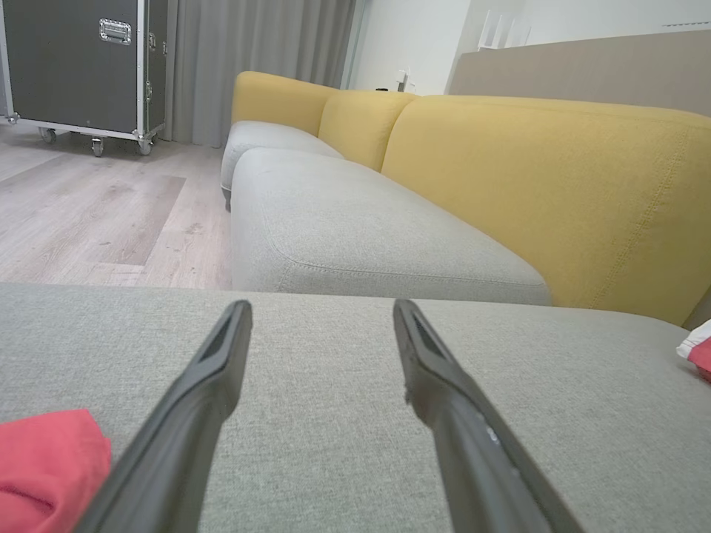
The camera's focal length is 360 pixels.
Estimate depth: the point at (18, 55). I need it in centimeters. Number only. 172.5
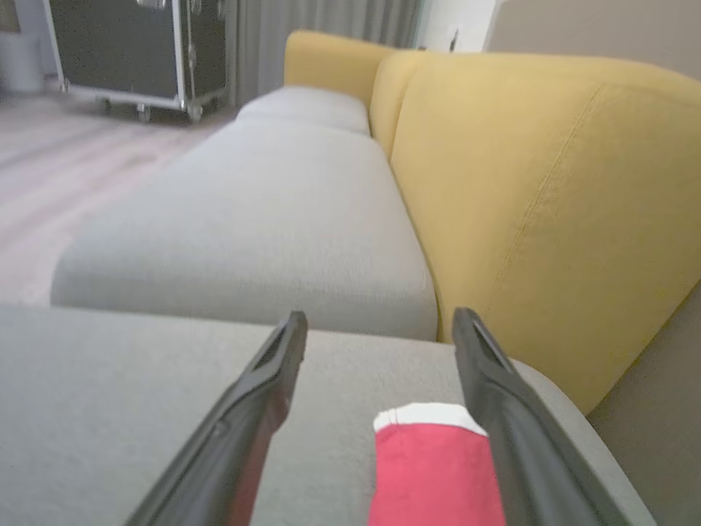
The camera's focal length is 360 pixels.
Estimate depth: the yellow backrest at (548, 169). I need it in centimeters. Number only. 40.4
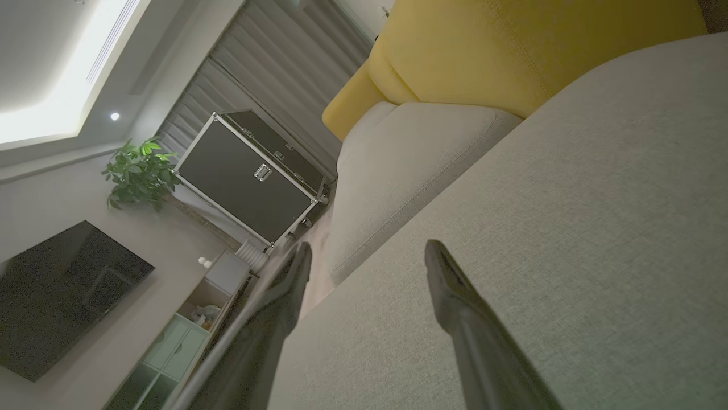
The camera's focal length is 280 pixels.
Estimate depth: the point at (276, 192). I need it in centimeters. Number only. 267.2
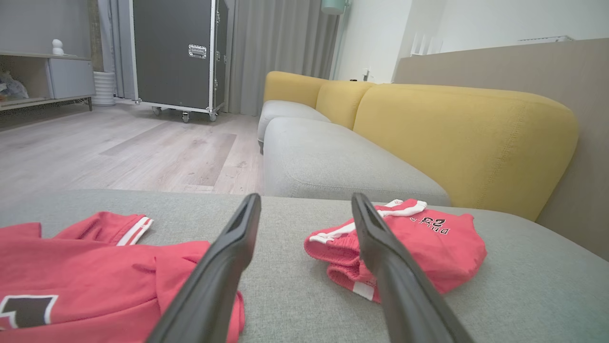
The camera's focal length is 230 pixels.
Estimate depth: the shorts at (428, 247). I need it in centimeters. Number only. 24.9
